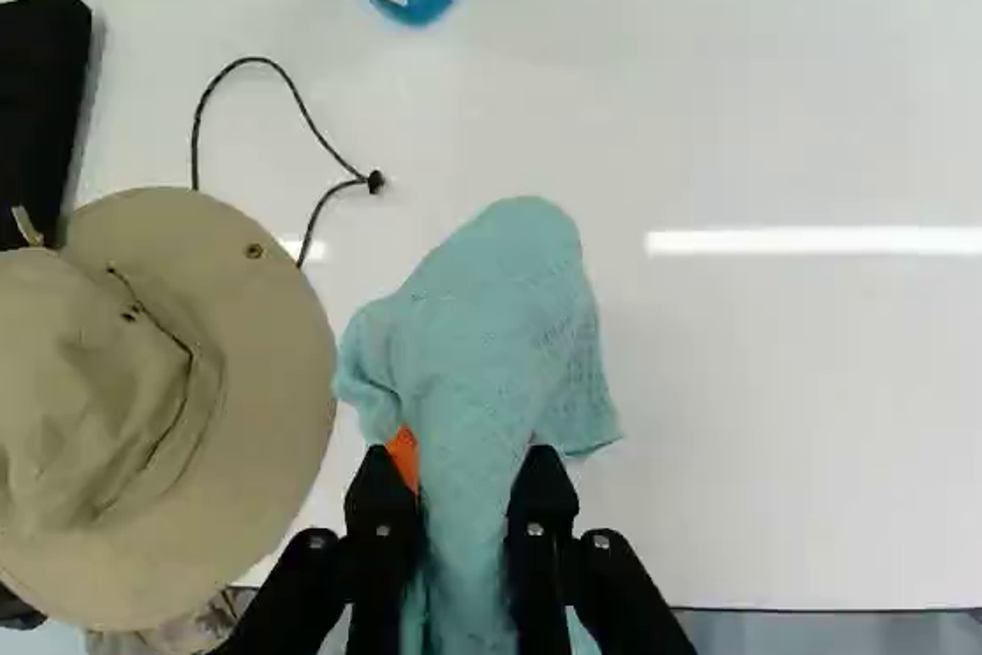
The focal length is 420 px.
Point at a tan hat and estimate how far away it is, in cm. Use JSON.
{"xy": [113, 402], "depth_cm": 23.6}
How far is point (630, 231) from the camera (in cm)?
30.1
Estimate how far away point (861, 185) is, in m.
0.29
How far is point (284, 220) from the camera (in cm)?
33.5
